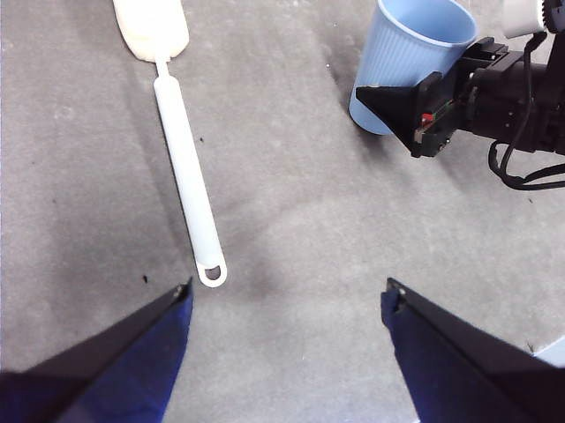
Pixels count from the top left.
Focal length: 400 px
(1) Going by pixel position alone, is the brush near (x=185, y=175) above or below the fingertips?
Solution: Above
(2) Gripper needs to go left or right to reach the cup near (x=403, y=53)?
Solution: Right
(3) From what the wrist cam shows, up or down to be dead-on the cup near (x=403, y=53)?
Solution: Up
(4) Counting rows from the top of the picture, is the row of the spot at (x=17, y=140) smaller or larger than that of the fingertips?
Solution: Smaller
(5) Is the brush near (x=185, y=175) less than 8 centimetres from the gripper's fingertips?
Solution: Nope
